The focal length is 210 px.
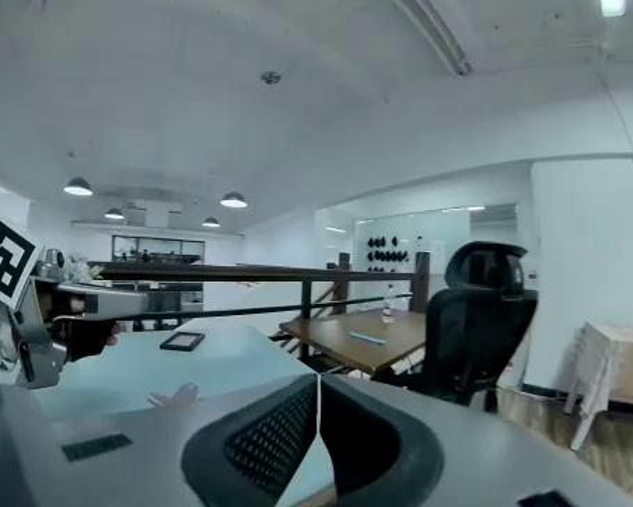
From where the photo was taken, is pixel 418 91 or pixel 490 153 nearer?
pixel 490 153

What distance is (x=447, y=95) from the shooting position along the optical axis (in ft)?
6.310

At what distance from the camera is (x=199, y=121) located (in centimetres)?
275.7

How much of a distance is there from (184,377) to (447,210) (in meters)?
4.348

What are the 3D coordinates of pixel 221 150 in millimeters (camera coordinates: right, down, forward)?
(-1758, -1921, 3575)

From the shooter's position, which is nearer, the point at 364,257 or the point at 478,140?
the point at 478,140

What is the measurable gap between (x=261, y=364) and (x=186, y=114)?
140.98 inches

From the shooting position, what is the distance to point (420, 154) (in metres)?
2.226

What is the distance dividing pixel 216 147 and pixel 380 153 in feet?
9.359

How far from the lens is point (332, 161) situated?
3384 millimetres

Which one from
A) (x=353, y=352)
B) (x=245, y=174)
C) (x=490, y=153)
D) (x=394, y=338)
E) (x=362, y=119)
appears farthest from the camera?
(x=245, y=174)

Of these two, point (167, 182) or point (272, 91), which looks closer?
point (272, 91)

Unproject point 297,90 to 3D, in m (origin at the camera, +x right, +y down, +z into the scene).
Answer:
(-0.272, -2.208, 2.479)

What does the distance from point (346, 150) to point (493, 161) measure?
2.126 metres

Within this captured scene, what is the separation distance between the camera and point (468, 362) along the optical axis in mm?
565

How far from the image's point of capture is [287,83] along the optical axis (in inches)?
92.45

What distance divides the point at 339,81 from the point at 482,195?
114.65 inches

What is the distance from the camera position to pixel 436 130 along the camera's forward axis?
6.765 feet

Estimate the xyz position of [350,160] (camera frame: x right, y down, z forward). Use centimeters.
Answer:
(51.9, -144.3, 310.0)

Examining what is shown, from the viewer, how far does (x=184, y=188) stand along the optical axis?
4705 millimetres

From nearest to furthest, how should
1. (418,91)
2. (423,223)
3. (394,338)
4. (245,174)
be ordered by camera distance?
(394,338) < (418,91) < (423,223) < (245,174)

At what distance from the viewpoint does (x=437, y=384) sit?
0.586m

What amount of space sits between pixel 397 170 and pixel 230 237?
4.870 meters
